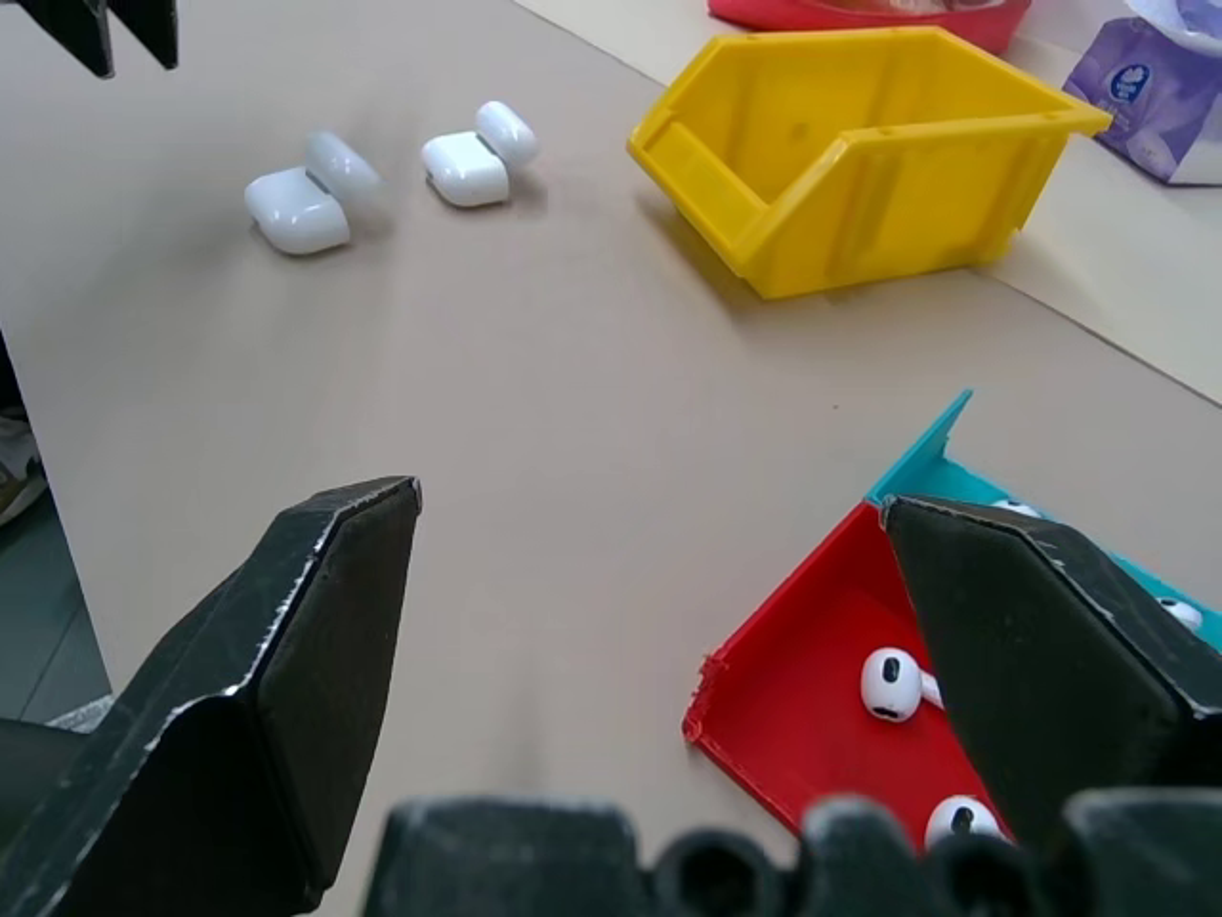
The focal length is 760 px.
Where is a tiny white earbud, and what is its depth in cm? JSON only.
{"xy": [892, 679], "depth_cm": 19.3}
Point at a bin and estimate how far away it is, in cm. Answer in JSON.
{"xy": [867, 153], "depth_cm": 28.6}
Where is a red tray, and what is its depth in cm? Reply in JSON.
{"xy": [778, 715], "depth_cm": 19.3}
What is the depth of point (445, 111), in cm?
43.1
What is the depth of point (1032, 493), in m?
0.263
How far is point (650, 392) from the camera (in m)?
0.283
